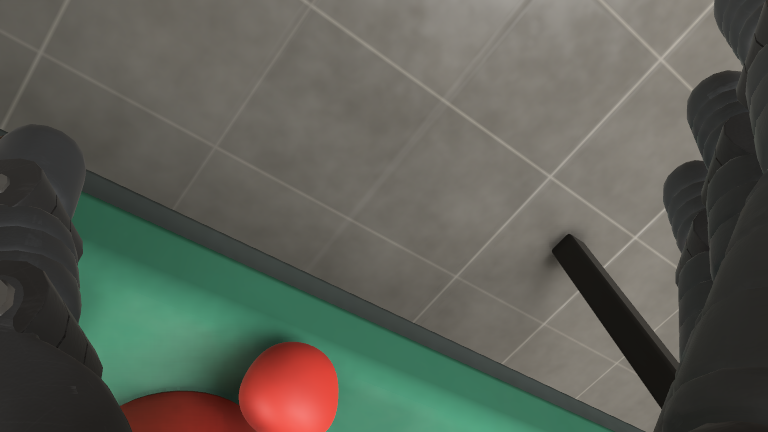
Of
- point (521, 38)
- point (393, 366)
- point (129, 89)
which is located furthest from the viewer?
point (521, 38)

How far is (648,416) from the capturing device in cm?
180.8

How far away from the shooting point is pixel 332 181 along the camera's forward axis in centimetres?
116.9

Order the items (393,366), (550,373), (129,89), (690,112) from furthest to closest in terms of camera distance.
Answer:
1. (550,373)
2. (129,89)
3. (393,366)
4. (690,112)

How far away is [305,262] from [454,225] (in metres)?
0.321

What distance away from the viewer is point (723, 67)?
119.4cm

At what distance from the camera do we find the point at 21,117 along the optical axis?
994 mm

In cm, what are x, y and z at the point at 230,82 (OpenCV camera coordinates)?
(-25.9, -22.5, 102.7)

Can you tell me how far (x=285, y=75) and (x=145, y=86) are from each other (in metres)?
0.229

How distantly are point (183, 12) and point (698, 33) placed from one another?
3.032ft

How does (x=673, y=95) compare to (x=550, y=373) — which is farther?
(x=550, y=373)

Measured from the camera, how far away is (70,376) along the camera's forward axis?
0.264 feet

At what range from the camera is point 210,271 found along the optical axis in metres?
0.318

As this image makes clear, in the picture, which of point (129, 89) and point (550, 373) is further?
point (550, 373)

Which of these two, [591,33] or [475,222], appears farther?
[475,222]

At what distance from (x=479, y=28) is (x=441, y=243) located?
1.501ft

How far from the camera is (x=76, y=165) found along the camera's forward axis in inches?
5.17

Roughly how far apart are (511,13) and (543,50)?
0.098 metres

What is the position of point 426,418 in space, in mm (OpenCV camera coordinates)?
(26, 123, 370)

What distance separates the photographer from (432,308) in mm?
1401

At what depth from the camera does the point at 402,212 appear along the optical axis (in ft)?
4.065

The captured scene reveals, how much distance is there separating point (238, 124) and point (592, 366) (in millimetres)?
1136

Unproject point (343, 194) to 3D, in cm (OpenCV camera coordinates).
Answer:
(-7.9, -4.2, 118.9)
